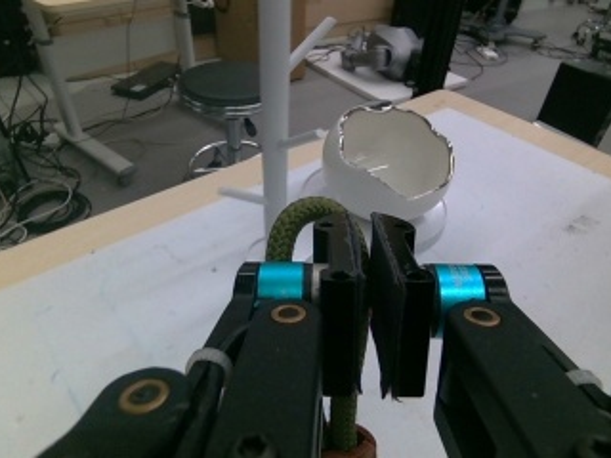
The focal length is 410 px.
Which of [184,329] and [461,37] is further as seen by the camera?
[461,37]

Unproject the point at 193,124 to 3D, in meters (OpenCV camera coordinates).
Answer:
(-0.519, -0.485, 1.940)

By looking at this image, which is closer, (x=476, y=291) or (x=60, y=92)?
(x=476, y=291)

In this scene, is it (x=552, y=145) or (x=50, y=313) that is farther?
(x=552, y=145)

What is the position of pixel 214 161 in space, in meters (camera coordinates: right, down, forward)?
(-0.366, -0.275, 1.687)

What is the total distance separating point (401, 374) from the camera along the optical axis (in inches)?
3.10

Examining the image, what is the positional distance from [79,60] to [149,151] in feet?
1.491

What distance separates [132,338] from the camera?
0.336m

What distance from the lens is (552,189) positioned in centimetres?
53.2

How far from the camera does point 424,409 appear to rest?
300 mm

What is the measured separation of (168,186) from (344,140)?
1.263 metres

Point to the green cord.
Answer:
(296, 224)

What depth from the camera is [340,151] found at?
0.394 metres

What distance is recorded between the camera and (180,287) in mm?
379

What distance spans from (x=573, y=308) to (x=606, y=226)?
0.538ft

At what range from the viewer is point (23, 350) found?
324 mm

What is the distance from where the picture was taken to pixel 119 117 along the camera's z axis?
1951mm

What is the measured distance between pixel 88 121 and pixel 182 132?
439 mm
